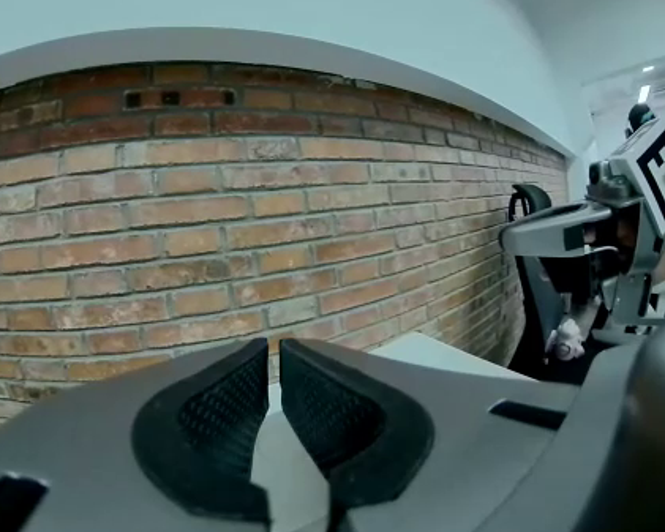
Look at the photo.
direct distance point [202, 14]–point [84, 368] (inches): 25.9
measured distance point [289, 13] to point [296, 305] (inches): 21.9
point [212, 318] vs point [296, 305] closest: point [212, 318]
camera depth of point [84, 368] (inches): 11.3
